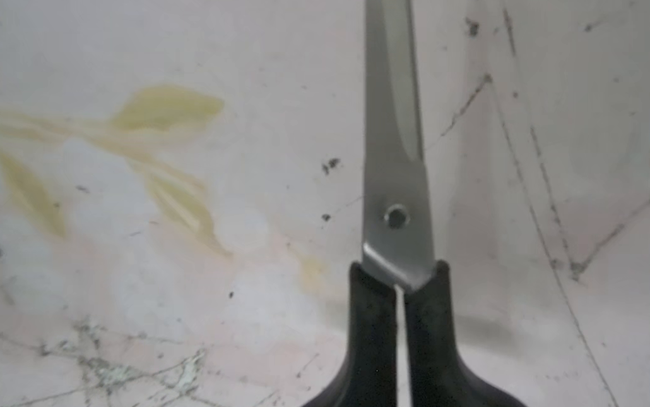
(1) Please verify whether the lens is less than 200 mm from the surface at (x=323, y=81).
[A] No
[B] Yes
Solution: B
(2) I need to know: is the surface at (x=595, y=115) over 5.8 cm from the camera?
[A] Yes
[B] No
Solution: A
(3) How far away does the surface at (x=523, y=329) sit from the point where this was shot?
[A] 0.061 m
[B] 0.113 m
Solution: B
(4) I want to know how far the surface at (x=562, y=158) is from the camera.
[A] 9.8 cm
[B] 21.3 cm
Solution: A
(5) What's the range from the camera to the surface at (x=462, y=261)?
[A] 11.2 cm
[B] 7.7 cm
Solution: A
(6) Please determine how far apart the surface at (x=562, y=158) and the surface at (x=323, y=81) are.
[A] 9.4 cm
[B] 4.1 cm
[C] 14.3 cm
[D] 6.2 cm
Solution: D
